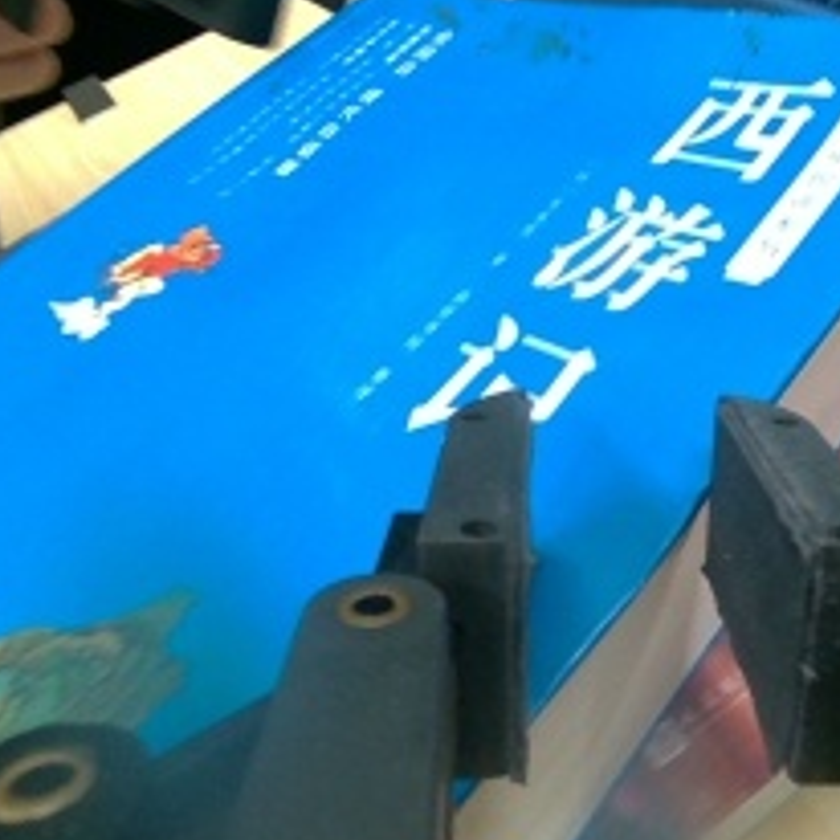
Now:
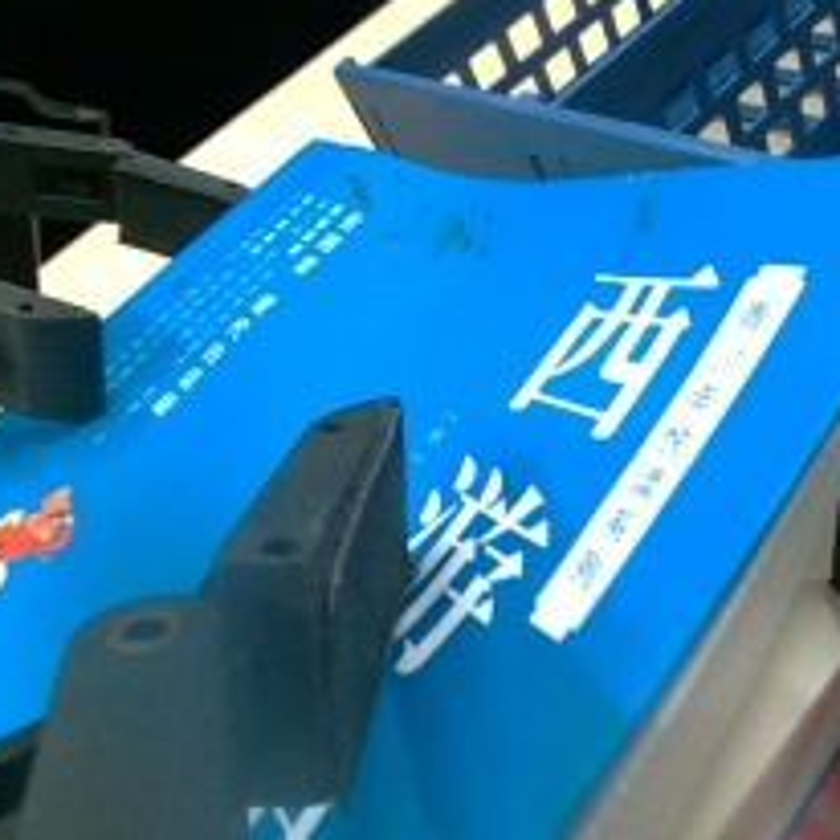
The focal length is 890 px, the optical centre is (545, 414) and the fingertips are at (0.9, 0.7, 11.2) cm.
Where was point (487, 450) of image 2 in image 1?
[640, 185]
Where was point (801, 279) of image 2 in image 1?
out of view
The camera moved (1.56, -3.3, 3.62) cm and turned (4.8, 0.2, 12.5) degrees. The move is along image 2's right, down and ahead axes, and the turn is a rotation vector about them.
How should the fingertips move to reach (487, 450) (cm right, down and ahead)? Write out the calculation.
Match in image 1: (640, 185)
Lens distortion: small
With the camera's turn undone = (640, 185) rotated by (-4.8, -0.2, -12.5) degrees = (592, 248)
Disparity in y = 248 - 450 = -202 px
Pixels from centre = 248 - 414 = -166 px
Depth = (focal length * move down - pixels from centre * move ahead) / disparity = (890 * (-3.3) - (-166) * 3.62) / (-202) = (-2937 - (-600.92)) / (-202) = -2336.08 / (-202) = 11.6 cm
Right of the camera = (x - centre x) * depth / focal length = (487 - 545) * 11.6 / 890 = -0.8 cm
Down from the camera = (y - centre y) * depth / focal length = (450 - 414) * 11.6 / 890 = 0.5 cm
From the fingertips = (right, down, depth) - fingertips = (-0.8, 0.5, 11.6) - (0.9, 0.7, 11.2) = (-1.7, -0.2, 0.4) cm
Would the fingertips close on that exact spot? yes
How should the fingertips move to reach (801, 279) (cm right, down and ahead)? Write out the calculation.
Match in image 1: out of view, so can't triangulate
Depth: about 9.2 cm
Right of the camera = (x - centre x) * depth / focal length = (801 - 545) * 9.2 / 890 = 2.6 cm
Down from the camera = (y - centre y) * depth / focal length = (279 - 414) * 9.2 / 890 = -1.4 cm
From the fingertips = (right, down, depth) - fingertips = (2.6, -1.4, 9.2) - (0.9, 0.7, 11.2) = (1.7, -2.1, -2.0) cm
Would the fingertips close on that exact spot? no
